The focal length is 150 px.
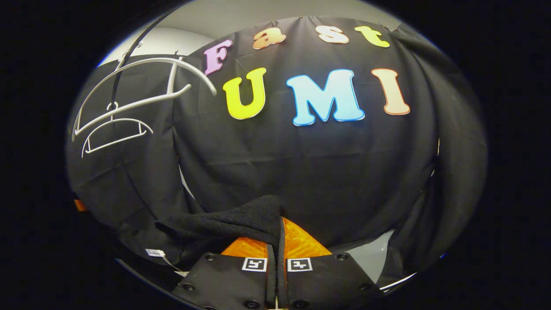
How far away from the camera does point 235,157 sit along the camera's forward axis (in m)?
0.790

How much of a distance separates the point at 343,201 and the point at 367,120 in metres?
0.488

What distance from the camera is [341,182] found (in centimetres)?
64.2

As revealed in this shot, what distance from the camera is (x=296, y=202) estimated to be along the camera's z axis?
73.9 centimetres

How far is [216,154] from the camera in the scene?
825 millimetres

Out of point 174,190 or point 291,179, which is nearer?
point 291,179

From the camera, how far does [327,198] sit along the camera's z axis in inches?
26.94

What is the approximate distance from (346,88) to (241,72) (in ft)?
1.998

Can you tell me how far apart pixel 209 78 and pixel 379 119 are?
1083mm

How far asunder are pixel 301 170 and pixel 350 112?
0.404 metres

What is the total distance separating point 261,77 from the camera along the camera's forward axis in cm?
67.4

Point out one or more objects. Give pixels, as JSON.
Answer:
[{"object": "garment", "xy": [239, 221]}]

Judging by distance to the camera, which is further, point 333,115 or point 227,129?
point 227,129

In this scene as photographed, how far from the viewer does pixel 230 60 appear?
710 mm

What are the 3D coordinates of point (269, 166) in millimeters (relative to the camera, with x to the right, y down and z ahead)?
(-34, 70, 742)

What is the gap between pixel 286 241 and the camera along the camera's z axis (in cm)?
8.6

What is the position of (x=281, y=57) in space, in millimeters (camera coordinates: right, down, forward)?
(32, -622, 610)
